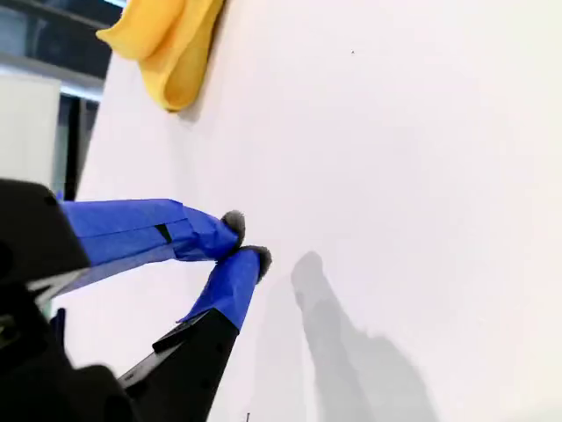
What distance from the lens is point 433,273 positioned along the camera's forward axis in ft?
0.391

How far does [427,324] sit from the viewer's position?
0.392ft

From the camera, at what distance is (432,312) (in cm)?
11.8

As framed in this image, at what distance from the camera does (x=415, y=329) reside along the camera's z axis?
0.122 metres

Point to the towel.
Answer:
[171, 44]
